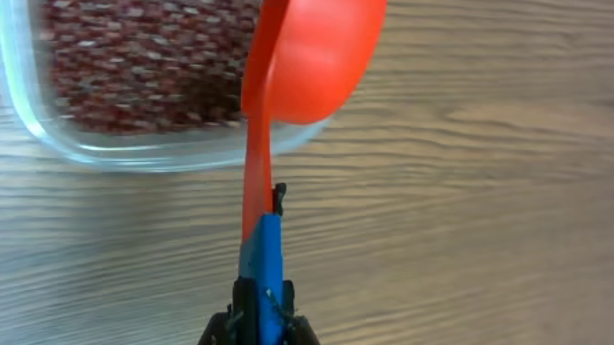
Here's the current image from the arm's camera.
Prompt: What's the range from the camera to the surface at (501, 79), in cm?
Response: 39.2 cm

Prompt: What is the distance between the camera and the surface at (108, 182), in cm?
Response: 26.5 cm

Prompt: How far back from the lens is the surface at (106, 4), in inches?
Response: 9.0 in

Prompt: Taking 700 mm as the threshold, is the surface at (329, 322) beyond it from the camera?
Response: no

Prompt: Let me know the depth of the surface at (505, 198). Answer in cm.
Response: 41.3 cm

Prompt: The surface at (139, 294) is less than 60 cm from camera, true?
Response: yes

